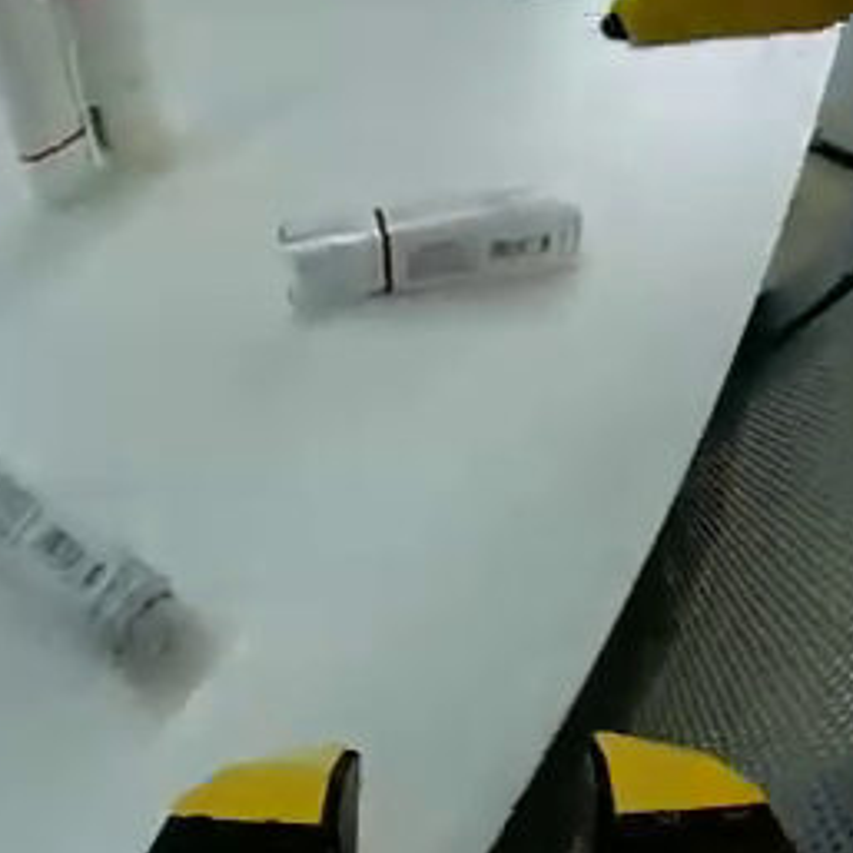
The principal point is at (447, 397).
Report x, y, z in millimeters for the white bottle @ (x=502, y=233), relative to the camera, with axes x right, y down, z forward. (18, -77, 271)
